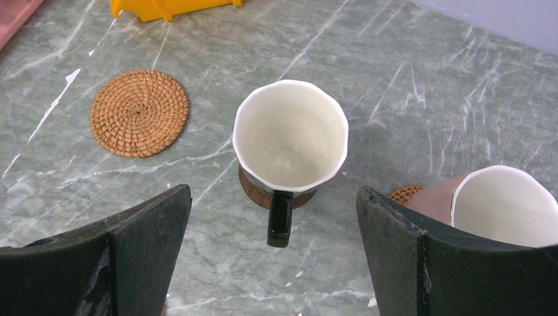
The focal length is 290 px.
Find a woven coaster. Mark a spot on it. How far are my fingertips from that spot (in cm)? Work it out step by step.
Where the fingertips would meet: pixel (273, 192), depth ≈ 14.9 cm
Woven coaster: pixel (138, 118), depth ≈ 31.6 cm
Forward = object depth - fingertip depth = 31.6 - 14.9 = 16.7 cm
Right of the fingertips ≈ -15.6 cm
Down from the fingertips ≈ -6.2 cm
Total distance = sqrt(forward^2 + right^2 + down^2) = sqrt(16.7^2 + (-15.6)^2 + (-6.2)^2) = 23.7 cm
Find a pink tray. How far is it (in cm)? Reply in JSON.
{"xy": [14, 21], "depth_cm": 33.1}
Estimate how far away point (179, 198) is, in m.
0.134
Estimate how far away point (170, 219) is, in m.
0.123
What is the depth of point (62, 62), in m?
0.335
